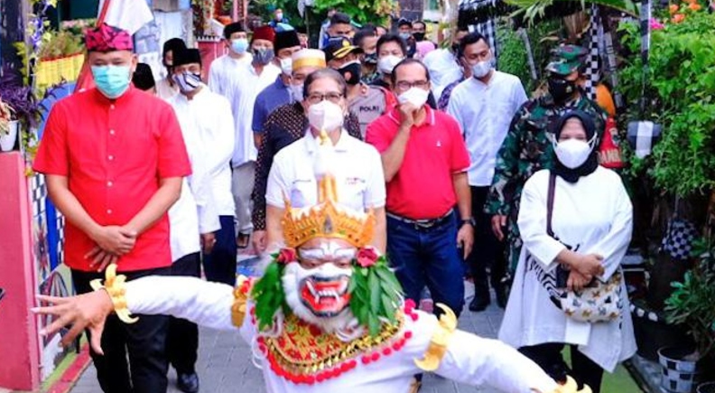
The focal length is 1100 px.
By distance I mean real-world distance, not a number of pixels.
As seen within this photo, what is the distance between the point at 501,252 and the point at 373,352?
515 cm

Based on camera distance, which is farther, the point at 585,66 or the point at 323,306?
the point at 585,66

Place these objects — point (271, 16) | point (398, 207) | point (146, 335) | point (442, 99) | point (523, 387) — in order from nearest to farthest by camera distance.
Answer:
point (523, 387) → point (146, 335) → point (398, 207) → point (442, 99) → point (271, 16)

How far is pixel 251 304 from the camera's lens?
12.8 feet

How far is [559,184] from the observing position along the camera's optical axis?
5846mm

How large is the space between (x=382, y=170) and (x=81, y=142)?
1651 mm

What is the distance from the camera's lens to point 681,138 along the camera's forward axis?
6.59 m

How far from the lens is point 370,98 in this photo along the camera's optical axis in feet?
25.1

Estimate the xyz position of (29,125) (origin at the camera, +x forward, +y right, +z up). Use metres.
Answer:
(6.82, -2.05, 0.44)

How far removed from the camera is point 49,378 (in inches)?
281

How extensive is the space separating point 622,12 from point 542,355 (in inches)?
163

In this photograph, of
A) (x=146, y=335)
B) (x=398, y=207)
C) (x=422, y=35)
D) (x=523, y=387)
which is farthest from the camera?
(x=422, y=35)

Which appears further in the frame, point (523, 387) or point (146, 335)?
point (146, 335)

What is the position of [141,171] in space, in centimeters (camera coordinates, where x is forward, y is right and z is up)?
(546, -108, 13)

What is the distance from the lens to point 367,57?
1025cm

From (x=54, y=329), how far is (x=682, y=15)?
208 inches

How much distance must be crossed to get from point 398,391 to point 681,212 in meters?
4.04

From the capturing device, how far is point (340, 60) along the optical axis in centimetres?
840

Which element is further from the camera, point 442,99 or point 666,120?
point 442,99

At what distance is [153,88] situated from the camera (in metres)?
7.38

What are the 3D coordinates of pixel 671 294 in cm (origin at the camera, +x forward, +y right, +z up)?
(713, 204, -64)

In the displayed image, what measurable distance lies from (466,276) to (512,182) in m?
2.84

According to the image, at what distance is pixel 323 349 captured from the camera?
3702 millimetres
